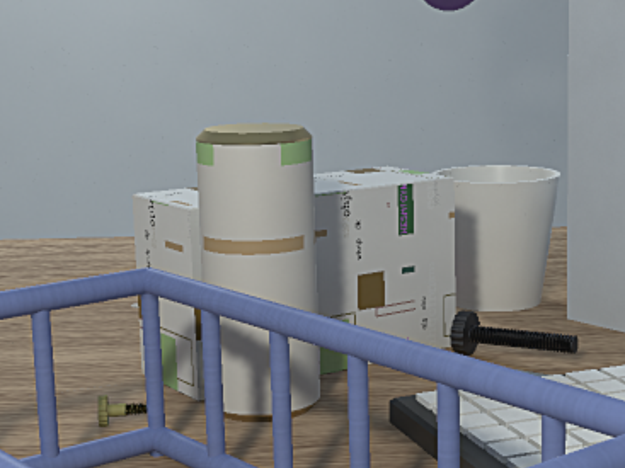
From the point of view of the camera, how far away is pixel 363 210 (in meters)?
0.709

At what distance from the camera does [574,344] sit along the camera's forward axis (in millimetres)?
704

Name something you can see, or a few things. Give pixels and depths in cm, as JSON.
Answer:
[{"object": "cup", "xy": [501, 234], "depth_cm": 81.6}, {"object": "can", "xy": [259, 252], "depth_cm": 61.9}]

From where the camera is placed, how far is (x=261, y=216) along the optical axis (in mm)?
616

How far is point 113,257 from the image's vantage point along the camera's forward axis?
103.9 centimetres

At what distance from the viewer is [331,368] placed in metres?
0.712

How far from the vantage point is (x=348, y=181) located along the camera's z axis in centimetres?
73.2

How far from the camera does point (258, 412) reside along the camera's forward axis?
0.632 meters
